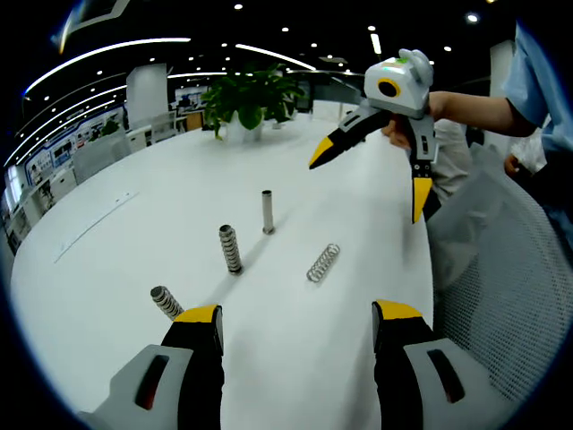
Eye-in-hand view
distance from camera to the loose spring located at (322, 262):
20.4cm
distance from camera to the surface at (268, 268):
20.2cm
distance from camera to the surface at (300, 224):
26.7cm
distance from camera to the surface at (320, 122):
114.6cm
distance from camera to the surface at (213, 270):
19.4cm
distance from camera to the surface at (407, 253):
22.3cm
